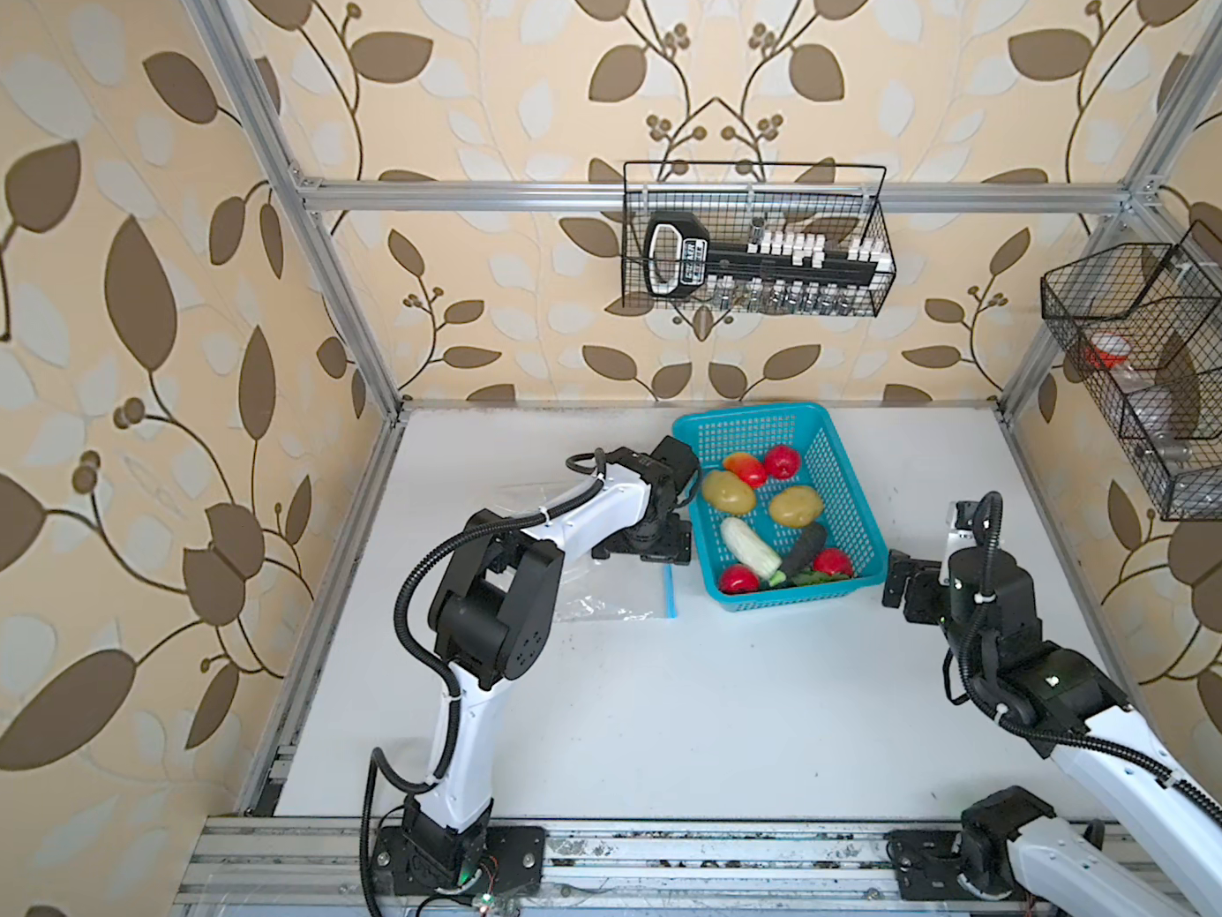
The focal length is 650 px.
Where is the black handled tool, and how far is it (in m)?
(680, 255), 0.847 m
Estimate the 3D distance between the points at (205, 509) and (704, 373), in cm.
79.7
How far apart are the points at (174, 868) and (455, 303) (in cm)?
84.7
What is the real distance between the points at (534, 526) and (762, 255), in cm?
48.4
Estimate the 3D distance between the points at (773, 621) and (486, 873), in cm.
47.7
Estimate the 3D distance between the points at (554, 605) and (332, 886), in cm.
47.4
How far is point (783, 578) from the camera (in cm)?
92.6
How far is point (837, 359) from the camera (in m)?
1.183
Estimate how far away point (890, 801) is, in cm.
82.0
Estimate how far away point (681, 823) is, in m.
0.783
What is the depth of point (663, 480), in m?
0.730
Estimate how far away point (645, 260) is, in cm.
85.3
